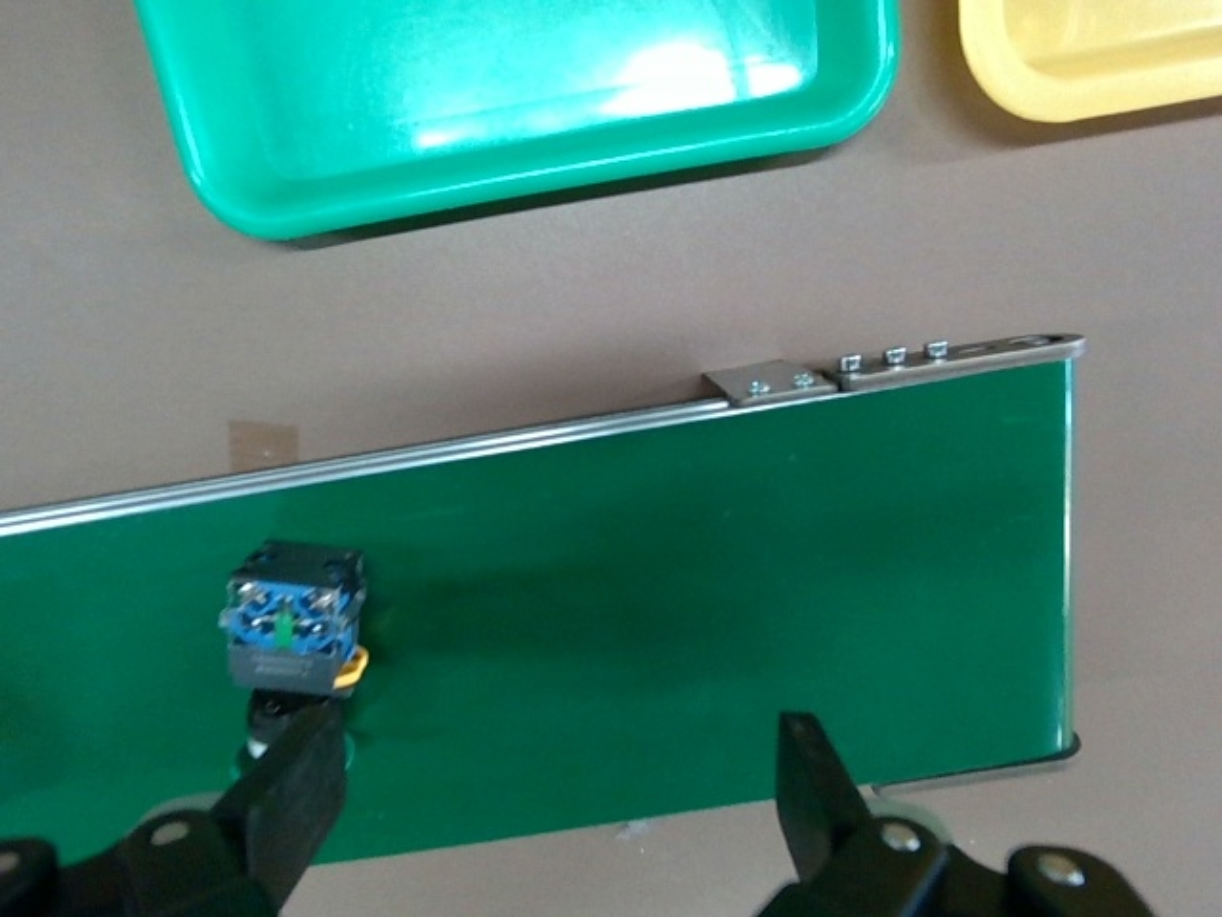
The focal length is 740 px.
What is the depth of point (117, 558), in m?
0.25
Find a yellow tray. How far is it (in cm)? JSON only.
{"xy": [1051, 58], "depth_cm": 26.9}
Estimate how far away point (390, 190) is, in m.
0.26
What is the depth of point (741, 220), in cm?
28.8
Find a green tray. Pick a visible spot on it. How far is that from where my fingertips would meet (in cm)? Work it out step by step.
Where the fingertips would meet: pixel (567, 731), depth: about 16.4 cm
Green tray: pixel (325, 113), depth: about 27.6 cm
Ahead = object depth - fingertip depth = 27.6 - 16.4 = 11.2 cm
Right of the fingertips: about -9.8 cm
Down from the fingertips: about -19.1 cm
Distance = sqrt(ahead^2 + right^2 + down^2) = sqrt(11.2^2 + (-9.8)^2 + (-19.1)^2) = 24.2 cm
